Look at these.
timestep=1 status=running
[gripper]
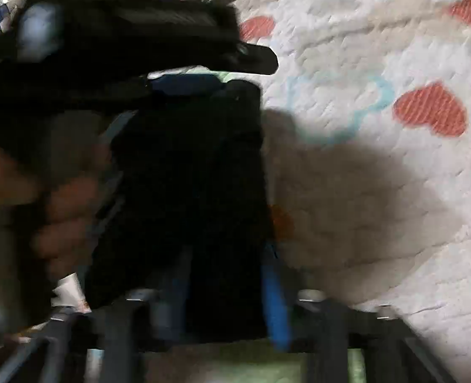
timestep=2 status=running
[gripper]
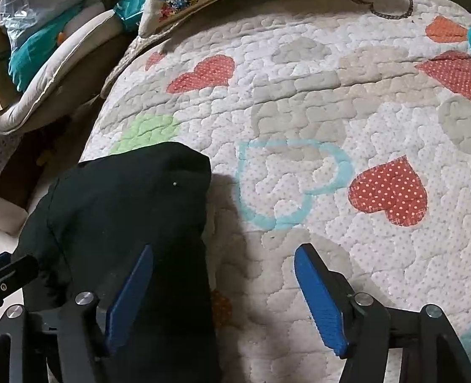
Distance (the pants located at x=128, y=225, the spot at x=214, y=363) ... 10.0 cm
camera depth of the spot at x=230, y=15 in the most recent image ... 33.1 cm
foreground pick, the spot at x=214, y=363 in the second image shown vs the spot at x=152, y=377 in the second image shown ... The spot at x=152, y=377 in the second image shown
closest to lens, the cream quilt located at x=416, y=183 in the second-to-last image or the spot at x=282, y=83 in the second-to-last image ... The cream quilt located at x=416, y=183 in the second-to-last image
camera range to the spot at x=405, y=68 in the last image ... 20.9 cm
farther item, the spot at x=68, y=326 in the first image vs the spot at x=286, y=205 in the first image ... The spot at x=286, y=205 in the first image
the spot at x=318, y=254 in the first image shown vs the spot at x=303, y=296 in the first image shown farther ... The spot at x=318, y=254 in the first image shown
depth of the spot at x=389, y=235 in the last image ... 15.5 cm
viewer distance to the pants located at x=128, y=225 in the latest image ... 14.9 cm
